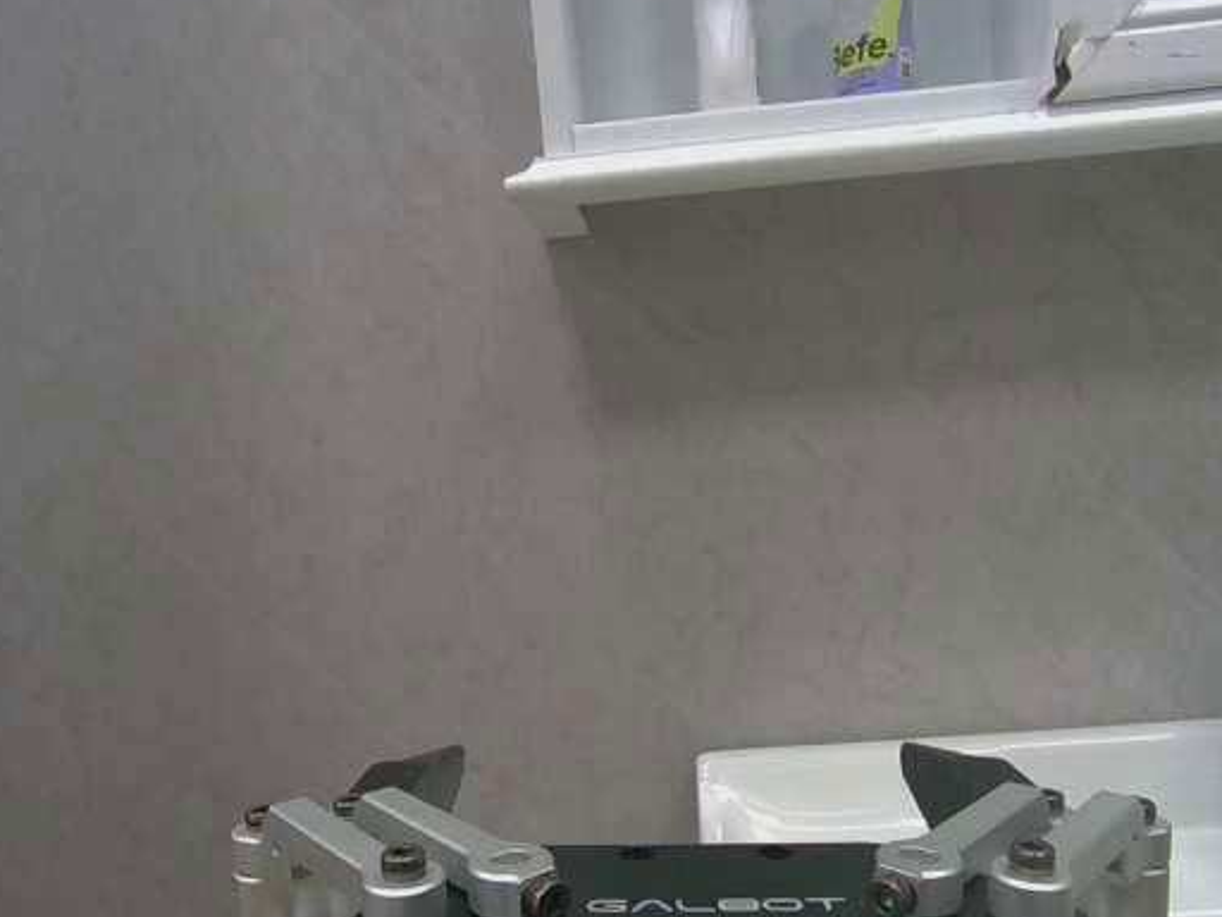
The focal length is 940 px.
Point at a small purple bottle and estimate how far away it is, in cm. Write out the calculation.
Location: (874, 10)
Endpoints: (834, 28), (910, 28)
Span in the image = 910 - 834 = 76 px
True span ≈ 4.3 cm
Depth = focal length * true span / span in the image = 940 * 4.3 / 76 = 53.2 cm
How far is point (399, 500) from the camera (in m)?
0.672
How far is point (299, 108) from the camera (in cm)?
63.7
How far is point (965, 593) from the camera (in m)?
0.653
